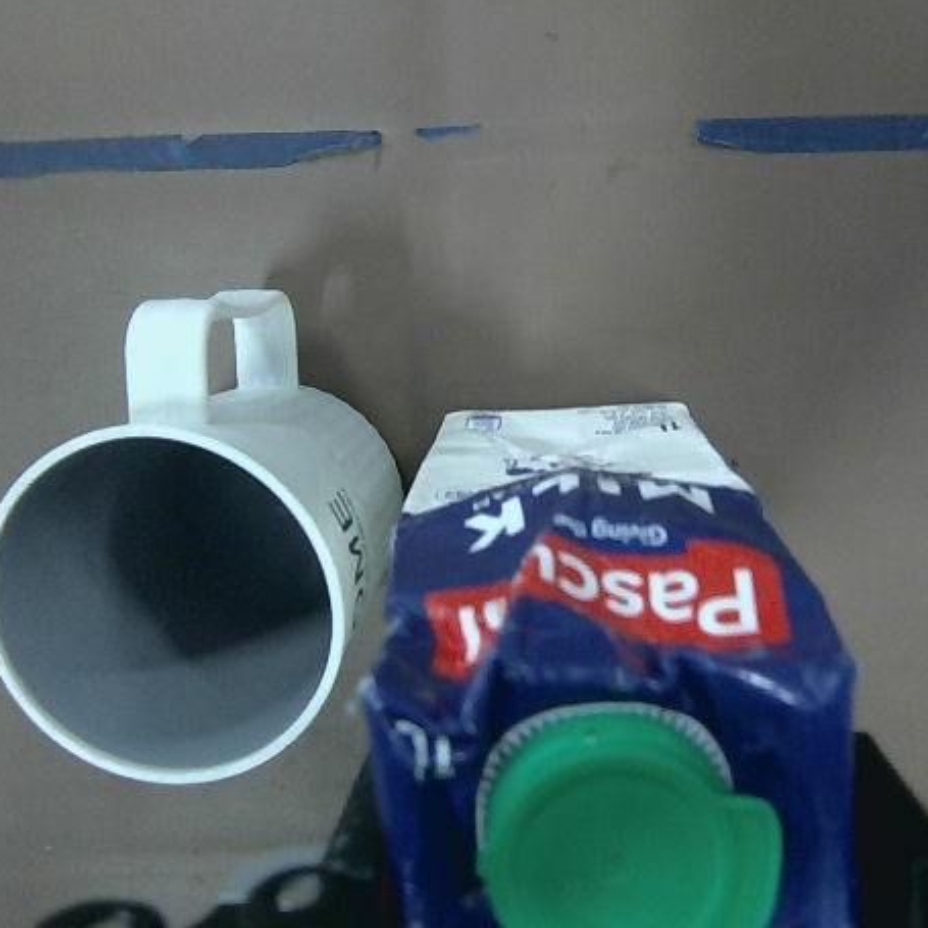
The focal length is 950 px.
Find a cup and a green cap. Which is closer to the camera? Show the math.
Cup: at (184, 561), depth ≈ 29.3 cm
Green cap: at (614, 825), depth ≈ 11.2 cm
Comparison: 11.2 < 29.3
Closer: green cap
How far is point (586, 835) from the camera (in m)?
0.112
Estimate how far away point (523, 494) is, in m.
0.170
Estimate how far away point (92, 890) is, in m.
0.332
